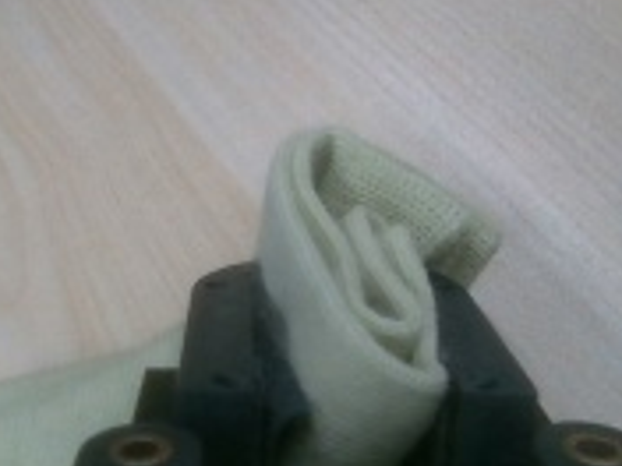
The range from the camera to the spot at pixel 97,333 is 13.6 cm.
The range from the camera to the spot at pixel 79,301 is 14.0 cm.
The range from the camera to the spot at pixel 344,37 is 15.0 cm.
The range from the camera to the spot at pixel 468,457 is 7.3 cm.
The range from the camera to the spot at pixel 206,224 is 14.0 cm.
